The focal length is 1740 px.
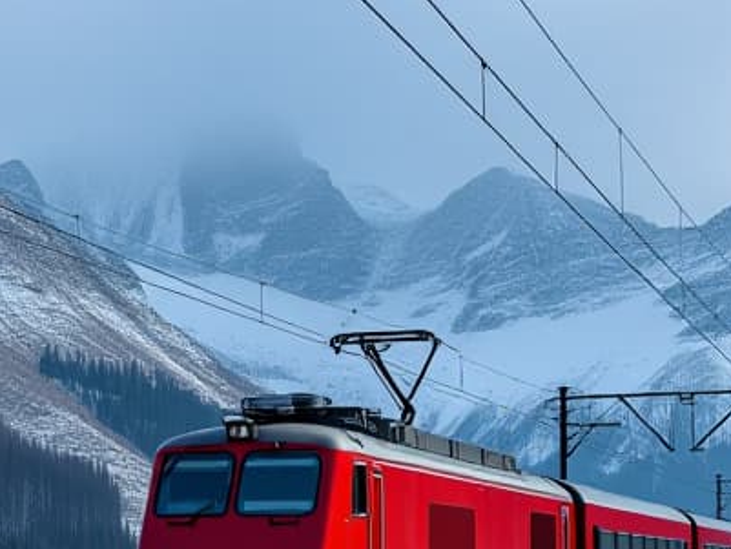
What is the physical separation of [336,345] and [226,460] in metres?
5.60

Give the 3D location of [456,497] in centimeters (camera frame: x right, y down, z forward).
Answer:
(142, 346, 2694)

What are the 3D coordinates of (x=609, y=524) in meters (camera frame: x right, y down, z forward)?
(5.43, 5.56, 38.52)

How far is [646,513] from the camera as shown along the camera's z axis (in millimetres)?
43026

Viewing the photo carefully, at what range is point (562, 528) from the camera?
3402cm

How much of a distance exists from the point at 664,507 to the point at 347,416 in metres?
25.8

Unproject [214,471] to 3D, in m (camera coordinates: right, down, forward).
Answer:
(-2.03, 2.65, 23.28)

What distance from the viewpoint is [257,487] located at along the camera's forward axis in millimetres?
22779

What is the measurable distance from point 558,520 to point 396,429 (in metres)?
8.58

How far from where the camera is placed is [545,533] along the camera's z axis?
3261 cm

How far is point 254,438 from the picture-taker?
76.4 feet

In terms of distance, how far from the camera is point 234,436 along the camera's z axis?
76.9 ft

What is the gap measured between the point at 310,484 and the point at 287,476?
0.39 meters

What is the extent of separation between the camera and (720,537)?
182 ft

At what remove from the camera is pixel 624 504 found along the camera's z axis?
40.6m

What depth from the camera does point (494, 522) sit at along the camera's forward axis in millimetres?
29003
